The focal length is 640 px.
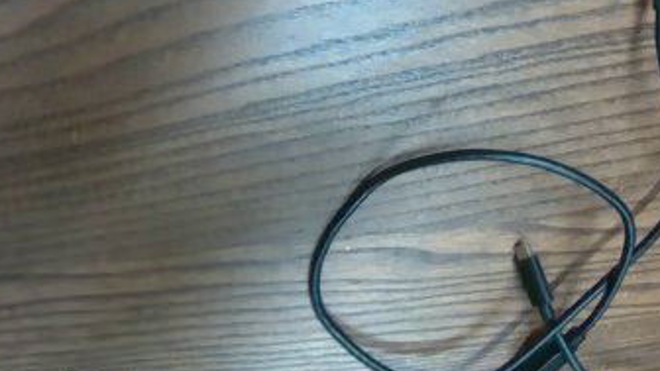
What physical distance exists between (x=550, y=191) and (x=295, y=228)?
11.8 centimetres

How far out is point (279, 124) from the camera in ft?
0.876

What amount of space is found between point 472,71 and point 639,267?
0.441 ft

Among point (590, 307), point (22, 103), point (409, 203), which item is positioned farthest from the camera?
point (590, 307)

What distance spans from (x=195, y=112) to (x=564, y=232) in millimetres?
175

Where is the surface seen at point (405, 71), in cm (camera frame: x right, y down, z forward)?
(3.2, -4.8, 26.8)

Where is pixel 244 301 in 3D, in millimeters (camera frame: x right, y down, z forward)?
(-35, 50, 281)

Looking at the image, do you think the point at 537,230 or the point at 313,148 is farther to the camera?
the point at 537,230

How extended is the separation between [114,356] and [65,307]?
0.029 metres

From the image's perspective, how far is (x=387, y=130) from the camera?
27.2cm

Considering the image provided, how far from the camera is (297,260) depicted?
0.280m

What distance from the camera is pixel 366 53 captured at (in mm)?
265

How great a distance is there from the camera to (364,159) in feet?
0.899

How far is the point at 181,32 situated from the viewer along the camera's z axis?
10.05 inches

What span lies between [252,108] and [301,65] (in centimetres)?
2.6

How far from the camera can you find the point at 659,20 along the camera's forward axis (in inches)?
10.67

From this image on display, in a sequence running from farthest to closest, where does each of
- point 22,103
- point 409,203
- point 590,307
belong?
point 590,307 > point 409,203 > point 22,103

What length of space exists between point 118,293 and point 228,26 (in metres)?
0.117

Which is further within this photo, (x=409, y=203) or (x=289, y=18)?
(x=409, y=203)

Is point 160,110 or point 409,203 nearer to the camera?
point 160,110

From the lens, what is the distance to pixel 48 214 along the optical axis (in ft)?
0.868

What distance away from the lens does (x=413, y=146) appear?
275 mm

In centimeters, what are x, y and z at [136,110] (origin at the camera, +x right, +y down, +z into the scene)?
(-7.3, -2.9, 26.0)
